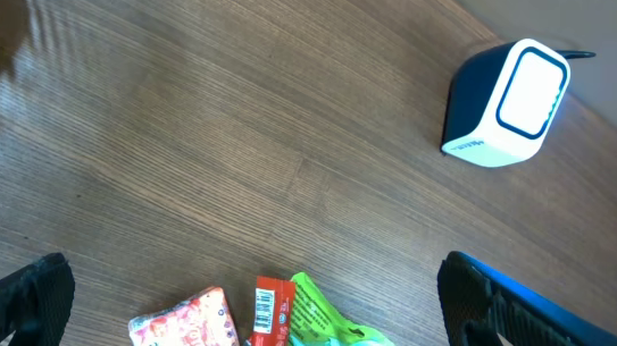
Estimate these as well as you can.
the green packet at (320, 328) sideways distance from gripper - Right by 2 inches
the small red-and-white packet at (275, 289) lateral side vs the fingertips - Right
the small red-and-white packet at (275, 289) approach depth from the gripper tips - 6 inches
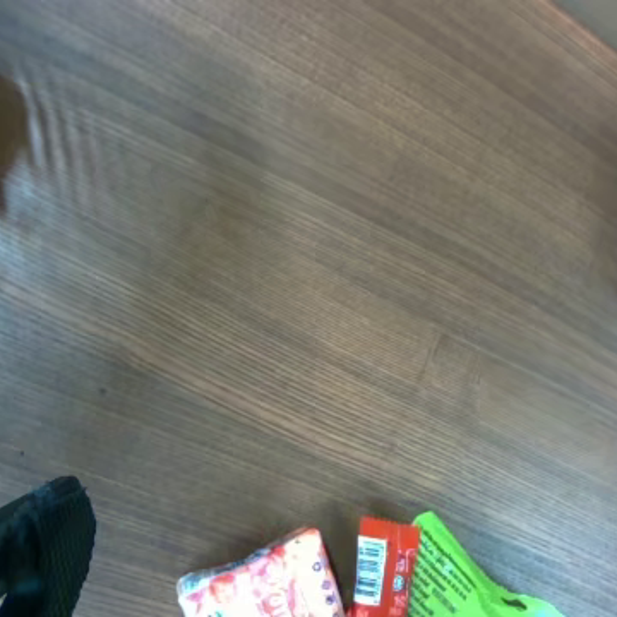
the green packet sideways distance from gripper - Right by 2 inches
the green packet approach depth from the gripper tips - 6 inches
